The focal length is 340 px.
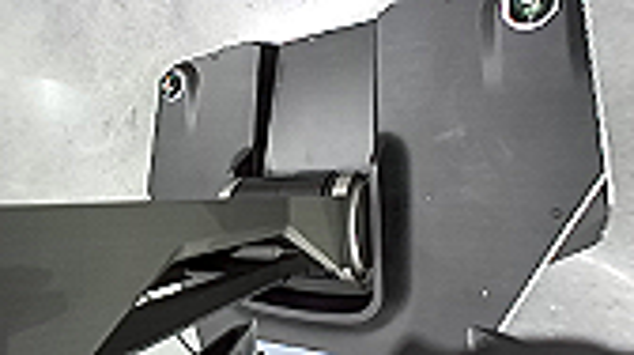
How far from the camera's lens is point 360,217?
364mm

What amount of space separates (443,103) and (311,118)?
0.202 metres

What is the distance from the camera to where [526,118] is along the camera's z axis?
1.212ft

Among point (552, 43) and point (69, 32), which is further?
point (69, 32)

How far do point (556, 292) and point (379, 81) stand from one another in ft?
1.397

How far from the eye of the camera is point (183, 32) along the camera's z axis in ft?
3.211

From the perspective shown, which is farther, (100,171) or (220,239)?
(100,171)

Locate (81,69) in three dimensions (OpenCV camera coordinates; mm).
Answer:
(-814, -374, 1179)

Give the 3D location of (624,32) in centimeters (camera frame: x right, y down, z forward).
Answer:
(47.0, -22.2, 51.8)

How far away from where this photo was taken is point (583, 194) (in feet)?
1.107

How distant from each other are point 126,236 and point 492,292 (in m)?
0.345

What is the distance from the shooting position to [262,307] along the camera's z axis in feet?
1.411

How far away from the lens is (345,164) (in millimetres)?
481

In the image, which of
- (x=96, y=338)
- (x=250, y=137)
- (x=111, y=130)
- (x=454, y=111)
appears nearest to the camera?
(x=96, y=338)

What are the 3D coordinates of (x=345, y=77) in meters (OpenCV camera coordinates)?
(0.044, -0.153, 0.520)

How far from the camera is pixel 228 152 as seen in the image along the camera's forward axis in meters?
0.541

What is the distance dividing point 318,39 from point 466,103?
10.83 inches

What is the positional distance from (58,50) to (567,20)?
1520mm

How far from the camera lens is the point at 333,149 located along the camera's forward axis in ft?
1.639

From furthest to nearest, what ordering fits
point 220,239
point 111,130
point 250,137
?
point 111,130 > point 250,137 > point 220,239

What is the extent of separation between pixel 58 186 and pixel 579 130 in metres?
1.480

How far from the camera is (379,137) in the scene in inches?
16.90

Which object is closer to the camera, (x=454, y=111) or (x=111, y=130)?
(x=454, y=111)
